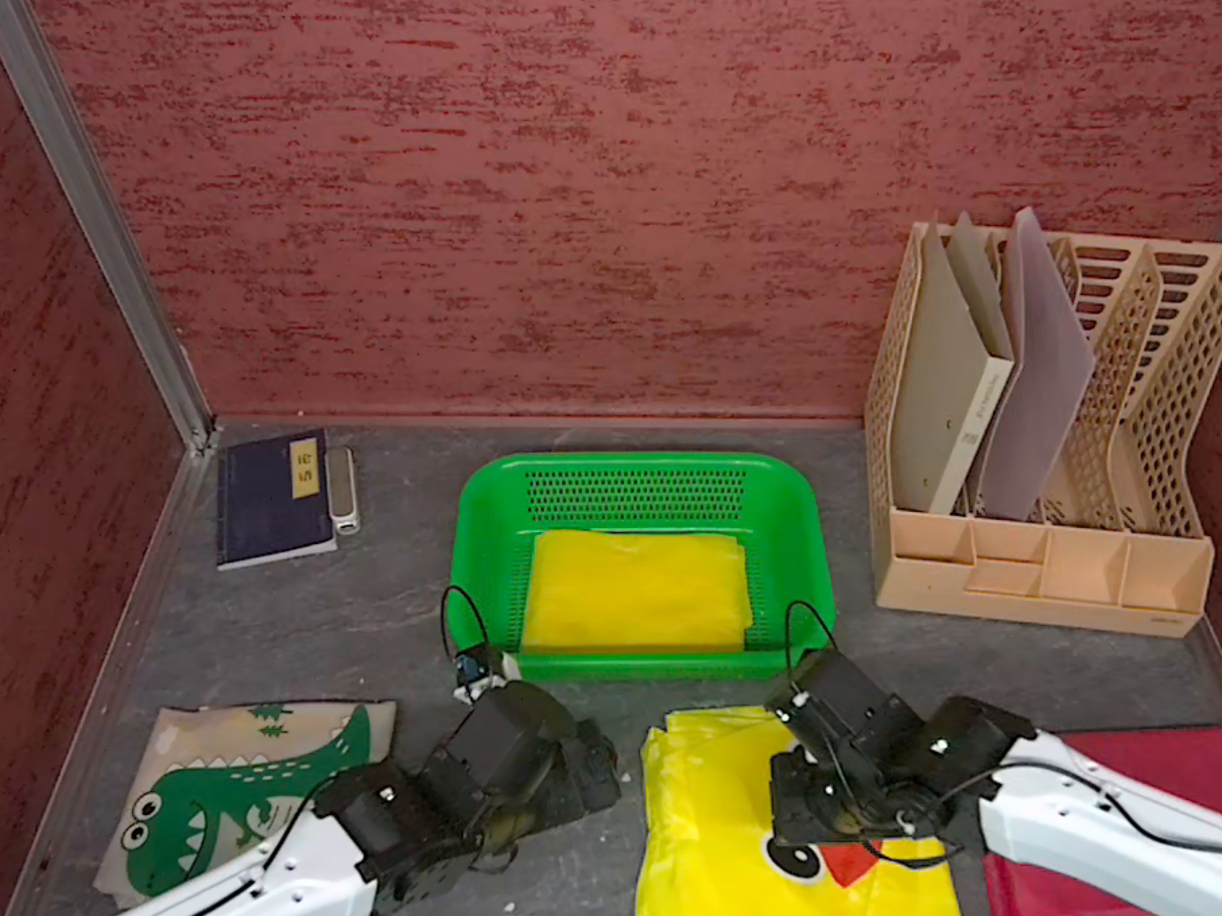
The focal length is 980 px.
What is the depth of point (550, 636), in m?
1.010
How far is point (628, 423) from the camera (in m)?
1.246
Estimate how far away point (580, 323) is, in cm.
115.4
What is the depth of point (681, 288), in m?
1.112
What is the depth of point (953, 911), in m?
0.845
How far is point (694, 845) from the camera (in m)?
0.881
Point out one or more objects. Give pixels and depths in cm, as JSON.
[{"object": "grey purple folder", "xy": [1056, 346], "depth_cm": 95.1}, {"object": "beige file organizer", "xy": [1039, 408], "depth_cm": 101.5}, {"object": "dark blue book", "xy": [271, 503], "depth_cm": 113.5}]
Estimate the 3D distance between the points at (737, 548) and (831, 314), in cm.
30.1
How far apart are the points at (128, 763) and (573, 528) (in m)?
0.503
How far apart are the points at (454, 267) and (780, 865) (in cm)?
70.9
